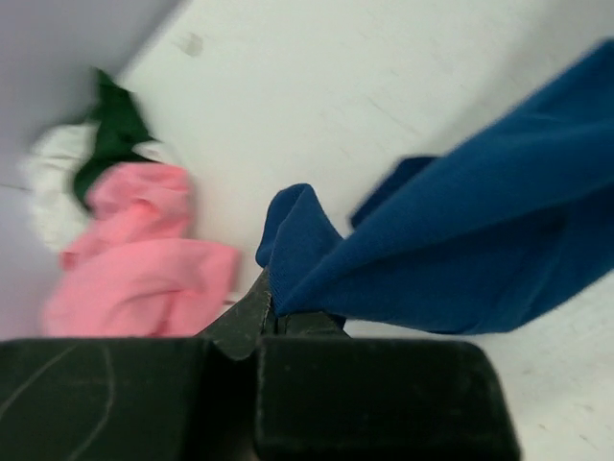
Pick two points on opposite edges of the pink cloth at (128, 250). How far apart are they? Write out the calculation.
Physical span ~ 16.5 cm
Edge pixels: (65, 250), (235, 250)
Span in the image = 235 - 65 = 170 px
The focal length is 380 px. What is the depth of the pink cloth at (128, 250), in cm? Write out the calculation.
Depth = focal length * physical span / span in the image = 380 * 16.5 / 170 = 36.9 cm
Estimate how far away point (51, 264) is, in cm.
47.4
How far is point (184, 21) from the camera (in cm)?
42.8
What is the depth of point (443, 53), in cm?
32.2
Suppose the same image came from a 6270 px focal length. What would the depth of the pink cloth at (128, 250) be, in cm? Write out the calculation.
Depth = focal length * physical span / span in the image = 6270 * 16.5 / 170 = 608.6 cm
